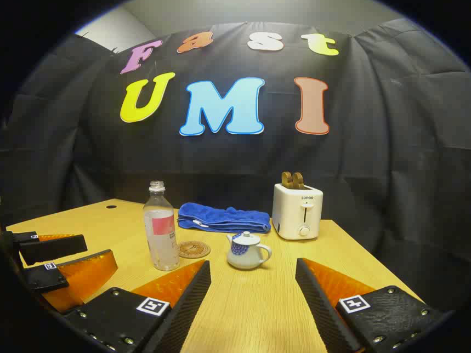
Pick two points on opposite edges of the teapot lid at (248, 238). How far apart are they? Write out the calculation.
True size ≈ 5.8 cm
Edge pixels: (232, 238), (259, 238)
Apparent size = 259 − 232 = 27 px
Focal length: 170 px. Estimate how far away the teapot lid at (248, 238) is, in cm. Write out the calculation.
Distance from the camera = focal length × true size ÷ apparent size = 170 × 5.8 ÷ 27 = 36.5 cm
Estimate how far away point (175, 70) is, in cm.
63.2
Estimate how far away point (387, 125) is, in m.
0.590
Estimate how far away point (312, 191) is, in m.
0.480
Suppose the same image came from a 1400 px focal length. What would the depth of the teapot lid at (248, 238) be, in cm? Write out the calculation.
Distance from the camera = focal length × true size ÷ apparent size = 1400 × 5.8 ÷ 27 = 300.7 cm
